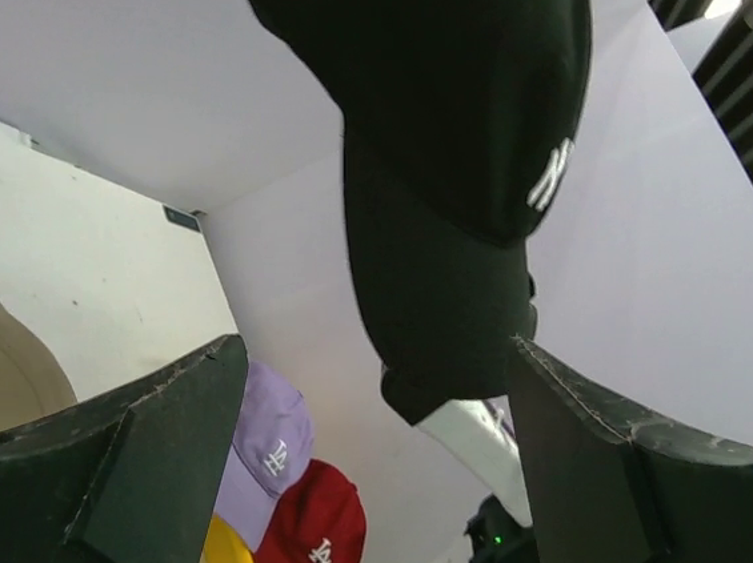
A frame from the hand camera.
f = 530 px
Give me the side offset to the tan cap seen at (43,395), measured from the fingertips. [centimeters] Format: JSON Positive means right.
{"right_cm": -15.8}
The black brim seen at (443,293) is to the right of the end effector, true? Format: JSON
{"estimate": true}
